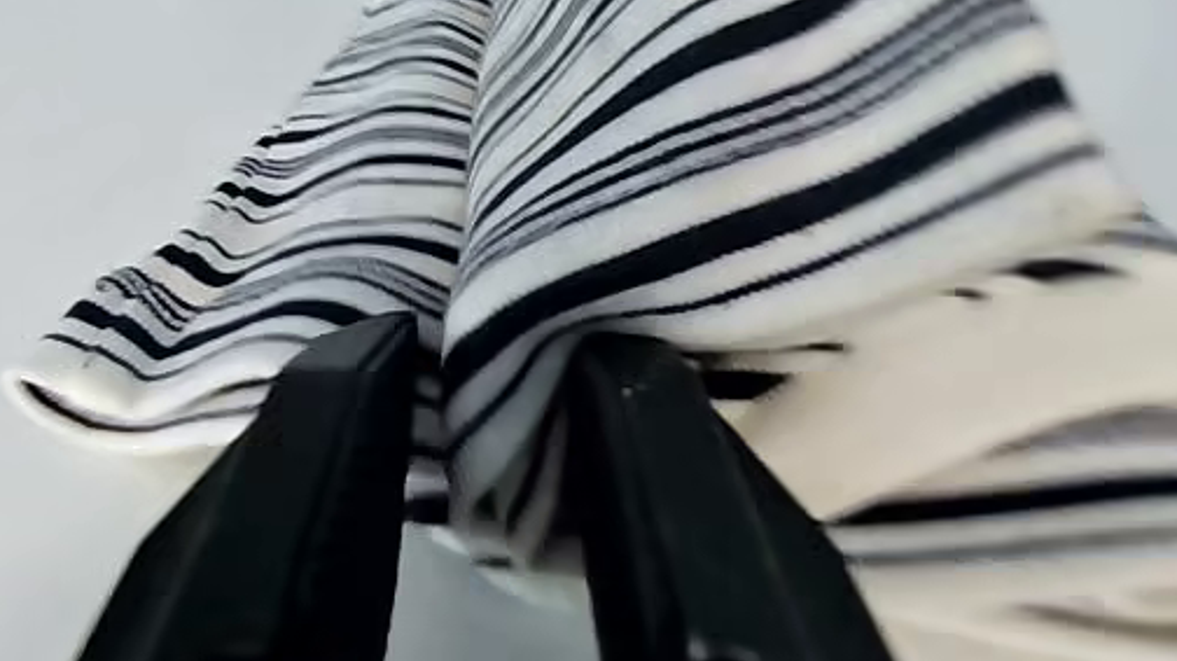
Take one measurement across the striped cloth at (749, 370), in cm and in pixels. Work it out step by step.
Actual span: about 17.6 cm
Endpoints: (343, 51), (1106, 652)
Span in the image = sqrt((1106 - 343)^2 + (652 - 51)^2) = 971 px
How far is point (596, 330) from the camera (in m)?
0.086
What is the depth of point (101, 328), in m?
0.112
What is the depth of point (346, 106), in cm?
15.4
